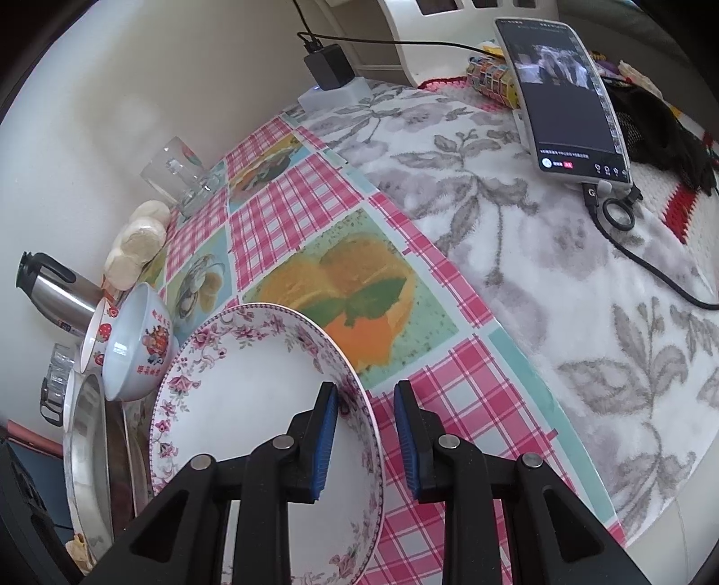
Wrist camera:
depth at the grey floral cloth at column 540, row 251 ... 13 centimetres
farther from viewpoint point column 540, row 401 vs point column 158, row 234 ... Point column 158, row 234
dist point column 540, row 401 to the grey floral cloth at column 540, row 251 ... 8 centimetres
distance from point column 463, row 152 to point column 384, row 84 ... 25 centimetres
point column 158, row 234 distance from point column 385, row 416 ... 44 centimetres
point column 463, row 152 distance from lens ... 18 centimetres
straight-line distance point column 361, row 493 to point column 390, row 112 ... 34 centimetres
